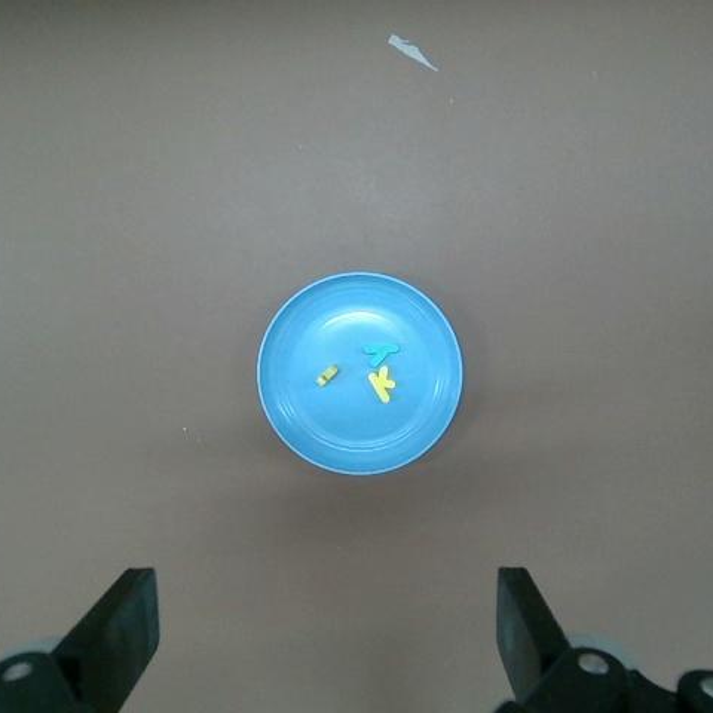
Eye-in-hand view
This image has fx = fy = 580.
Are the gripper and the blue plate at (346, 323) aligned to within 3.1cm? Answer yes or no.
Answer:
No
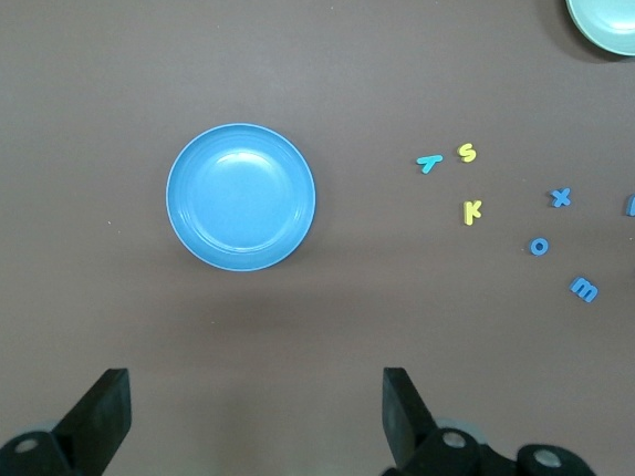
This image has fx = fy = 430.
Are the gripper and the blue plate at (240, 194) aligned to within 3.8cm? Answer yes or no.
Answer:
No
